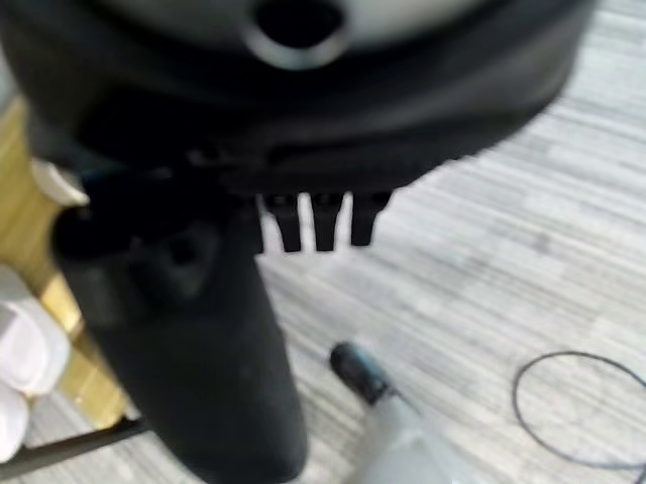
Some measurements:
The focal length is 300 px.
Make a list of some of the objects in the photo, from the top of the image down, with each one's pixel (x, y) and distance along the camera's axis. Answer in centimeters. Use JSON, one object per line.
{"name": "white plastic container", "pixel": [35, 352], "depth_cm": 35.4}
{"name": "white plastic container", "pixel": [14, 411], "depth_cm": 34.7}

